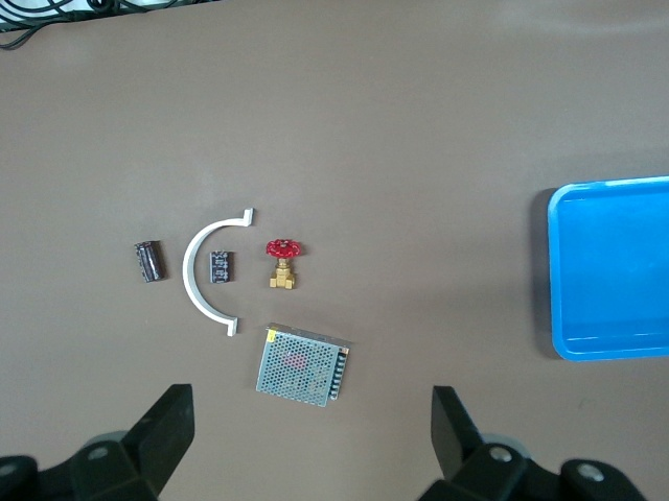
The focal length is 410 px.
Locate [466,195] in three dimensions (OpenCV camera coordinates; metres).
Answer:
(0.196, -0.090, 0.615)

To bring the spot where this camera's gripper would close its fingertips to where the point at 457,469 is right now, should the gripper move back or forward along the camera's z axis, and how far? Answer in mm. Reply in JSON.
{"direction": "back", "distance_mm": 50}

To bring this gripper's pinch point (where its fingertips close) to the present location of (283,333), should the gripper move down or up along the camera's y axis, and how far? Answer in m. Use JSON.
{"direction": "down", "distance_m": 0.056}

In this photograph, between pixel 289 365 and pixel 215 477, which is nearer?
pixel 289 365

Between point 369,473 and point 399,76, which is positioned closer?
point 399,76

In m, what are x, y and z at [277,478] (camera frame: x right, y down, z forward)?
(-0.099, 0.369, 0.663)

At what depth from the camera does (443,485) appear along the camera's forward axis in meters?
0.086

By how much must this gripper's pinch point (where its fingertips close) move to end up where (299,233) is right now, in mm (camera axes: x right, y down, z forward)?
(-49, -96, 466)

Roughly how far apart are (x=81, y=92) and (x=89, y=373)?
1.479 ft

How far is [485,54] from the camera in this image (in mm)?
598

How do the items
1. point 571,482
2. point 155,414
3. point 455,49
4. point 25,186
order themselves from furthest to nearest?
point 25,186, point 455,49, point 155,414, point 571,482

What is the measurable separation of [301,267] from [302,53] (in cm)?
32.5

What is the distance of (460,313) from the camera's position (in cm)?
63.0

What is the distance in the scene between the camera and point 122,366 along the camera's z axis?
0.659 m

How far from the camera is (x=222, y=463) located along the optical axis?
2.183ft

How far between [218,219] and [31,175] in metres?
0.310

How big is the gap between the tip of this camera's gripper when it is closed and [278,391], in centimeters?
48.7

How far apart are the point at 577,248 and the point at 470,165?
20.6cm

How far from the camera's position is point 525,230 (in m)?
0.615

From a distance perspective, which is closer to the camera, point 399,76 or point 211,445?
point 399,76

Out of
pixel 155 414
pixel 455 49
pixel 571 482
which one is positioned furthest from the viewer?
pixel 455 49

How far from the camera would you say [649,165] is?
1.968ft

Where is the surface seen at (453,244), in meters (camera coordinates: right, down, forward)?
(0.177, -0.016, 0.622)

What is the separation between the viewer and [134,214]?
638 millimetres

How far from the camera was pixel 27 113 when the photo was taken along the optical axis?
63.2 centimetres

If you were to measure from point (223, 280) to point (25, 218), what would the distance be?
34.3 cm

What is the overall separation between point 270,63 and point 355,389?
20.66 inches
